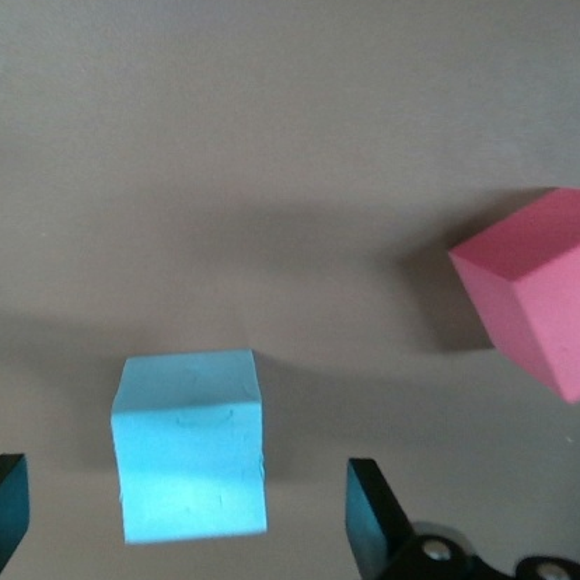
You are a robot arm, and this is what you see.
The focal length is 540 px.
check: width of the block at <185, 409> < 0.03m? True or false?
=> False.
